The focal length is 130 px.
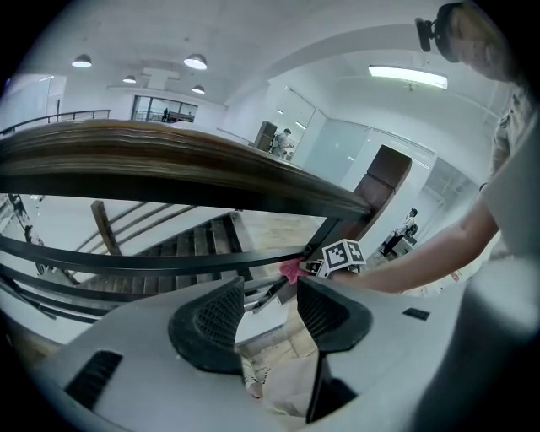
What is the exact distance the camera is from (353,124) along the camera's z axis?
87.70 inches

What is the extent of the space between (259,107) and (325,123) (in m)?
1.847

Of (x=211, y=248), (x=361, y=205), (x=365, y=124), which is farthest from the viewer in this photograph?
(x=365, y=124)

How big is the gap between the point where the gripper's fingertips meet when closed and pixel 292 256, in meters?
0.334

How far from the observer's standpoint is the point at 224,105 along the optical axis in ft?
17.200

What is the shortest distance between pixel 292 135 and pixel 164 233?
3.380 metres

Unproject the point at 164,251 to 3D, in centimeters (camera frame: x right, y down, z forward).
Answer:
(-154.6, 53.4, 148.8)

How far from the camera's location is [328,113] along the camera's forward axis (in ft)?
8.560

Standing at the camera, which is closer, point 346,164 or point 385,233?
point 385,233

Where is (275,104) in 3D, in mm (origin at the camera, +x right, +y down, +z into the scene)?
(63, -2242, 2110)

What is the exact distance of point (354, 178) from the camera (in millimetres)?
2308

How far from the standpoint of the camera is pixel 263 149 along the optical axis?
4.946 feet

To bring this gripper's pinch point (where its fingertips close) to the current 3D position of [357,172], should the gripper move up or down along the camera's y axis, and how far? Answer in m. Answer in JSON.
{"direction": "up", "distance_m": 0.918}

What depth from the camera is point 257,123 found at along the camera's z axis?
2.251 metres

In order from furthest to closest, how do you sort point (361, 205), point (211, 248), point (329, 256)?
point (211, 248) → point (361, 205) → point (329, 256)

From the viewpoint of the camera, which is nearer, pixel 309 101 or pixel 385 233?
pixel 385 233

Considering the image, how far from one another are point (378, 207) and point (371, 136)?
104.75 inches

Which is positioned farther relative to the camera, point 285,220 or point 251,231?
point 285,220

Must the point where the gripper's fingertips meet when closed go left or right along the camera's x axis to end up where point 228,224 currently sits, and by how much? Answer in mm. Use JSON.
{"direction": "left", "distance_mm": 639}

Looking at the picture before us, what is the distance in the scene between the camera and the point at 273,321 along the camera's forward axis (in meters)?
0.803

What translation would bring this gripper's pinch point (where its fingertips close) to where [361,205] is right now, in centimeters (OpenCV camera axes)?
(30.2, -8.6, 28.2)

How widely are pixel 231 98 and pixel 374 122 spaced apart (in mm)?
4935

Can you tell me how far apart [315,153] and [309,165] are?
37.7cm

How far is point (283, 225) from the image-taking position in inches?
87.79

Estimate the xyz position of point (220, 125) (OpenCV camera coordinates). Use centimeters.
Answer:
(-279.7, -486.0, 582.3)

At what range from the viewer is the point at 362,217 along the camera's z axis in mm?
463

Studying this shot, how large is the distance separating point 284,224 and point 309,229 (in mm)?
588
